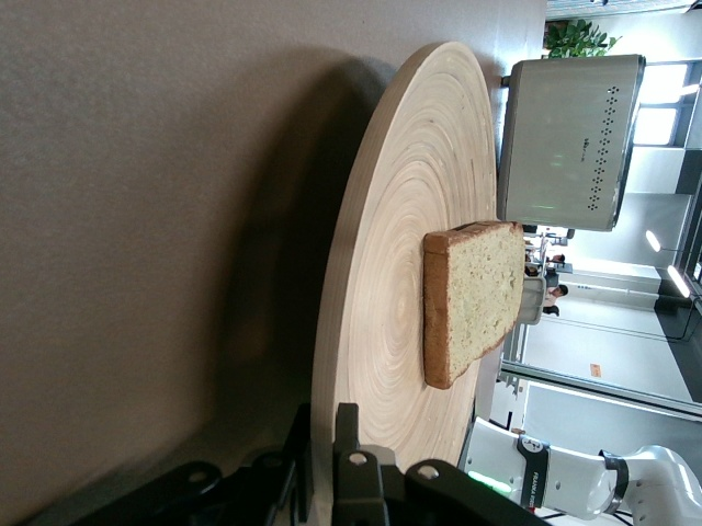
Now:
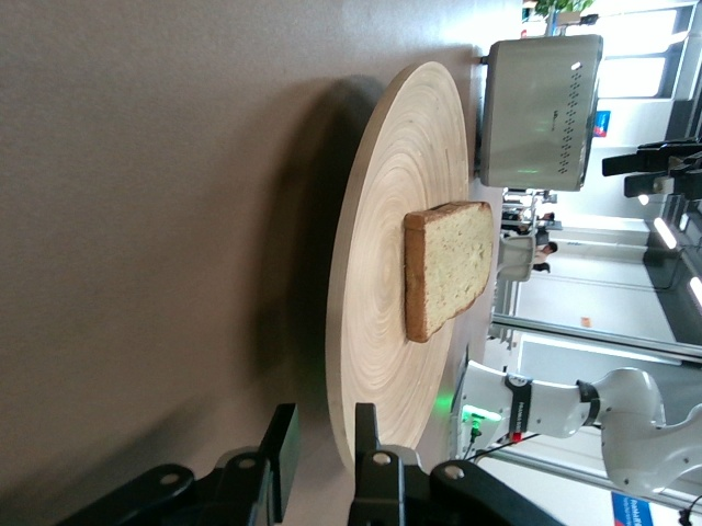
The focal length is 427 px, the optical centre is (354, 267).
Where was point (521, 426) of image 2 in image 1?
[535, 501]
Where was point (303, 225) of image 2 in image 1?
[228, 251]
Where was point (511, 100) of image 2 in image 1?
[535, 125]
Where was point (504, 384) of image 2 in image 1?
[515, 447]
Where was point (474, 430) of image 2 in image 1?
hidden
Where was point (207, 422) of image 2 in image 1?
out of view
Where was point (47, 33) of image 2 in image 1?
out of view
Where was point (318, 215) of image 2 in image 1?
[261, 237]
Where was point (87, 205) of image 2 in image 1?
out of view
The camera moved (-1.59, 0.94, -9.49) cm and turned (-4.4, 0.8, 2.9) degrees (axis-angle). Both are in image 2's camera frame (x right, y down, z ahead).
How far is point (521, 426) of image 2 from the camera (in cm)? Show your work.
In image 1: (535, 501)
Lens distortion: small
Corrected for the turn = (535, 501) rotated by (4.4, -0.8, -2.9) degrees = (532, 450)
Disparity in y = 450 − 426 = 24 px
Pixels from centre = 450 − 267 = 183 px
Depth = (focal length × move down − pixels from centre × move ahead) / disparity = (427 × 0.94 − 183 × (-9.49)) / 24 = (401.38 − (-1736.67)) / 24 = 2138.05 / 24 = 89.1 cm
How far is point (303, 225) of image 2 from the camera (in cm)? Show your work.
In image 1: (228, 251)
Lens distortion: small
Corrected for the turn = (228, 251) rotated by (4.4, -0.8, -2.9) degrees = (219, 225)
Disparity in x = 219 − 303 = -84 px
Pixels from centre = 219 − 354 = -135 px
Depth = (focal length × move right − pixels from centre × move ahead) / disparity = (427 × (-1.59) − (-135) × (-9.49)) / (-84) = (-678.93 − 1281.15) / (-84) = -1960.08 / (-84) = 23.3 cm
